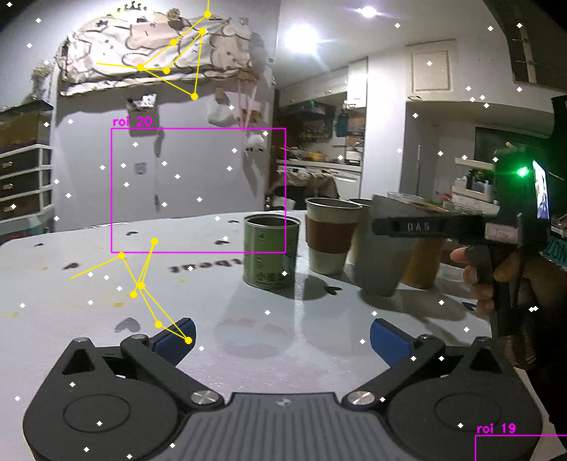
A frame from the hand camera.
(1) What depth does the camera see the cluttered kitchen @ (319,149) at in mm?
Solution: 3209
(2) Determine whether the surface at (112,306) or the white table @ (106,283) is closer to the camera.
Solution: surface at (112,306)
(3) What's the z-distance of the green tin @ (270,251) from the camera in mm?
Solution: 308
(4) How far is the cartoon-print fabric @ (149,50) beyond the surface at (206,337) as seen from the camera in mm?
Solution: 572
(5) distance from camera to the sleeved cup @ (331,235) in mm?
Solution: 349
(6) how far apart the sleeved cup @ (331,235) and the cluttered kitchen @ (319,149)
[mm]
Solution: 3203
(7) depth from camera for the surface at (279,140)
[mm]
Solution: 3387
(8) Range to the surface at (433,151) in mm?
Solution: 1808
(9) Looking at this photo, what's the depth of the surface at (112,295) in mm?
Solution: 271
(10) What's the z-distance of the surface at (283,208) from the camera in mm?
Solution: 1410
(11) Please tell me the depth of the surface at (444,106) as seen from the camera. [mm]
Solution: 1330
